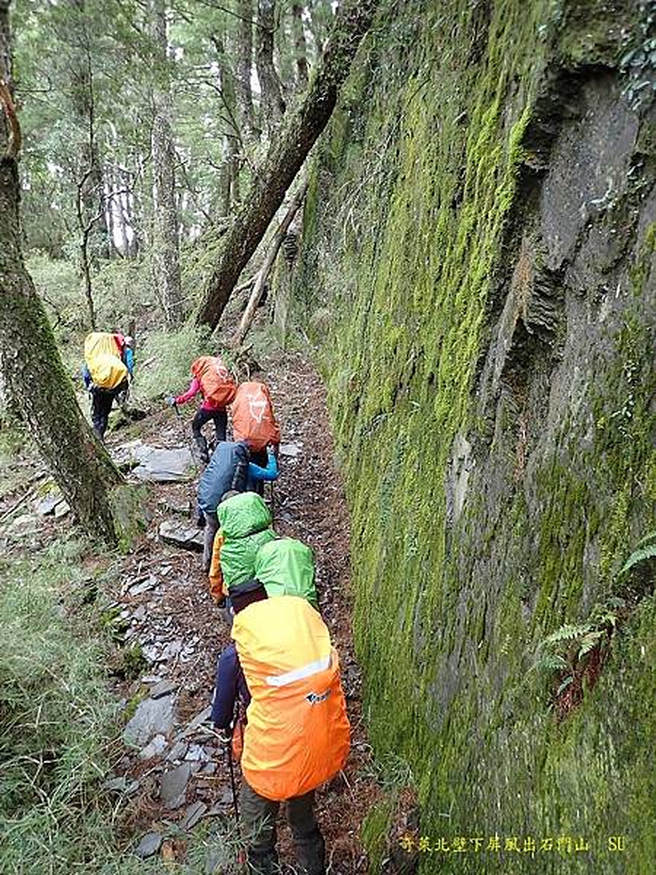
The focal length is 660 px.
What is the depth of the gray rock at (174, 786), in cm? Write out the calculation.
Edge pixels: (182, 763), (171, 809)
Actual span ≈ 35.6 cm
Span in the image = √((182 - 171)² + (809 - 763)²) = 47 px
Distance from the camera = focal length · actual span / span in the image = 660 · 35.6 / 47 = 499.9 cm
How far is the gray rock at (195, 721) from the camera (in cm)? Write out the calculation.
Edge pixels: (177, 738), (211, 711)
Actual span ≈ 34.8 cm
Span in the image = √((211 - 177)² + (738 - 711)²) = 43 px
Distance from the camera = focal length · actual span / span in the image = 660 · 34.8 / 43 = 534.1 cm
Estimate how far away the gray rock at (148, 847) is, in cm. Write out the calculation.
Edge pixels: (157, 832), (142, 859)
Actual span ≈ 20.5 cm
Span in the image = √((157 - 142)² + (859 - 832)²) = 31 px
Distance from the camera = focal length · actual span / span in the image = 660 · 20.5 / 31 = 436.5 cm
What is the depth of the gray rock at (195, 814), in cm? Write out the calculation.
Edge pixels: (203, 802), (181, 829)
Actual span ≈ 24.9 cm
Span in the image = √((203 - 181)² + (829 - 802)²) = 35 px
Distance from the camera = focal length · actual span / span in the image = 660 · 24.9 / 35 = 469.5 cm
